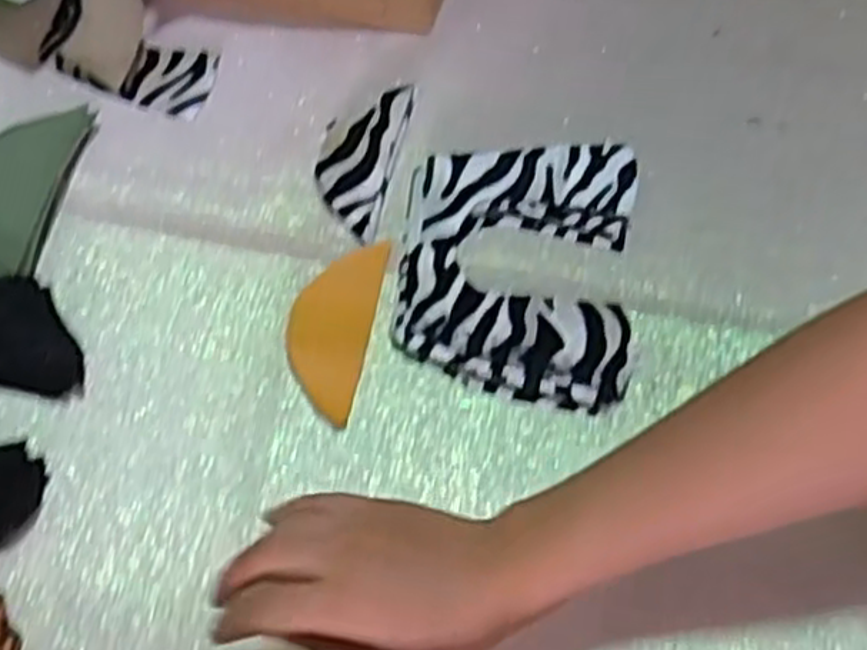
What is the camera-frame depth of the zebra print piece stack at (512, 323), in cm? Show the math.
Opposite edges: (531, 146), (530, 404)
Real size across the line of sight ≈ 14.8 cm
Size in pixels = √((531 - 530)² + (404 - 146)²) = 258 px
Focal length ≈ 980 px
Depth = focal length · real size / size in pixels = 980 · 14.8 / 258 = 56.2 cm
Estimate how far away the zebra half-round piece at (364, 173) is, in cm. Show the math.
Opposite edges: (399, 85), (353, 243)
Real size across the line of sight ≈ 10.1 cm
Size in pixels = √((399 - 353)² + (243 - 85)²) = 165 px
Depth = focal length · real size / size in pixels = 980 · 10.1 / 165 = 60.0 cm
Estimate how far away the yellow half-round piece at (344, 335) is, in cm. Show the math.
Opposite edges: (382, 243), (335, 429)
Real size across the line of sight ≈ 11.0 cm
Size in pixels = √((382 - 335)² + (429 - 243)²) = 192 px
Depth = focal length · real size / size in pixels = 980 · 11.0 / 192 = 56.1 cm
